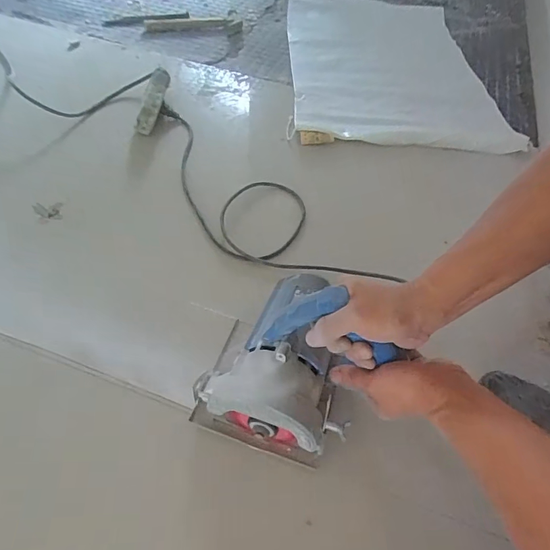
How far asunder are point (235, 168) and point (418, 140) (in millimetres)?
395

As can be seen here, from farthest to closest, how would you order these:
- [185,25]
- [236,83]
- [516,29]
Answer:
[516,29], [185,25], [236,83]

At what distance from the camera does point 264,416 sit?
1.339 feet

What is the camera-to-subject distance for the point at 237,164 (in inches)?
31.84

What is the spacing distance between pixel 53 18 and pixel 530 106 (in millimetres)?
1272

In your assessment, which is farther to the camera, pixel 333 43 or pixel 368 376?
pixel 333 43

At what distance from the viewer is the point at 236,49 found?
110.8cm

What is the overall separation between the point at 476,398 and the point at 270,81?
0.877 m

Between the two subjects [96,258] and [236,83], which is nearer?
[96,258]

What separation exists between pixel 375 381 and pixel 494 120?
2.684ft

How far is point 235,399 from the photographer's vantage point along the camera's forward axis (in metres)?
0.417

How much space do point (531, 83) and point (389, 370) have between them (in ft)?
3.430

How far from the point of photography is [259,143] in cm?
85.6

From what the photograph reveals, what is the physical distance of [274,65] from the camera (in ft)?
3.492

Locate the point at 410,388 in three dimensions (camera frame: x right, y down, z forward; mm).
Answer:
(128, 107, 384)

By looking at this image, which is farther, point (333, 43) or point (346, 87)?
point (333, 43)

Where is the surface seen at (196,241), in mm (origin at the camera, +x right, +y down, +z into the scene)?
(-123, -53, 639)

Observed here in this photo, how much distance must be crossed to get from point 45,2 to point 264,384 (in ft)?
4.460

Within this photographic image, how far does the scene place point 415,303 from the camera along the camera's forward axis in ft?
1.217

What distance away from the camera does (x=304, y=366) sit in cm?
44.0

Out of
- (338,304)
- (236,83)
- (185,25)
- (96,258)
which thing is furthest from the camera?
(185,25)

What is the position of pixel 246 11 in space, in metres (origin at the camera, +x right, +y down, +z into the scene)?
(-0.086, -0.792, 1.225)

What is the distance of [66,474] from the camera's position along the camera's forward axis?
413 mm
